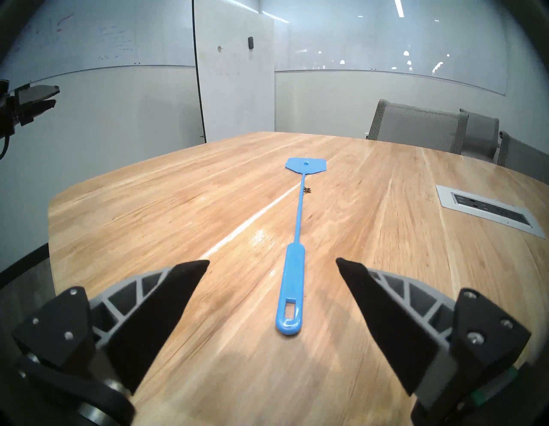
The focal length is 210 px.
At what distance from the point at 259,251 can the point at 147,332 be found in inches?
7.35

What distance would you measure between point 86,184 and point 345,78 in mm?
2783

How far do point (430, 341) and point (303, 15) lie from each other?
3.32 metres

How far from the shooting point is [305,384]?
0.13 meters

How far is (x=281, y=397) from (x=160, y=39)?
7.866 feet

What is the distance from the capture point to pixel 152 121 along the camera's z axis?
70.71 inches

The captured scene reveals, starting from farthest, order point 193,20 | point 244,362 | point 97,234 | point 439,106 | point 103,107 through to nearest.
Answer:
point 439,106 > point 193,20 > point 103,107 > point 97,234 > point 244,362

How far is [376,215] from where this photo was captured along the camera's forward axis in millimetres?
320

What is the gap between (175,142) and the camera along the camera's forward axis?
2.07 meters

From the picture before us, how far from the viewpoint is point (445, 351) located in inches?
1.72

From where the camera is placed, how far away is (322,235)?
0.908 feet

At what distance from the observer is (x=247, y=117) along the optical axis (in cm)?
242.4

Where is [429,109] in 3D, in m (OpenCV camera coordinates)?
(0.760, -0.473, 0.886)

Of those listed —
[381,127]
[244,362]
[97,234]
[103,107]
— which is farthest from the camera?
[103,107]

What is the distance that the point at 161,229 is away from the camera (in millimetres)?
290

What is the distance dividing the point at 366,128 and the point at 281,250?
8.894 ft

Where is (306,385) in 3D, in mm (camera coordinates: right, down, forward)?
(24, 121, 125)

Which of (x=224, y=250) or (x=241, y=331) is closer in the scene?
(x=241, y=331)

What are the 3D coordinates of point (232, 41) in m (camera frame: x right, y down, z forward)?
(-0.398, -1.676, 1.901)

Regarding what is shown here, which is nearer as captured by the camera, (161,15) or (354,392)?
(354,392)

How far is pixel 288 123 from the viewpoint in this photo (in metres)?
3.01

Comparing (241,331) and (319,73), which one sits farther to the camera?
(319,73)

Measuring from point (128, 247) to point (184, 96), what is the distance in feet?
7.30
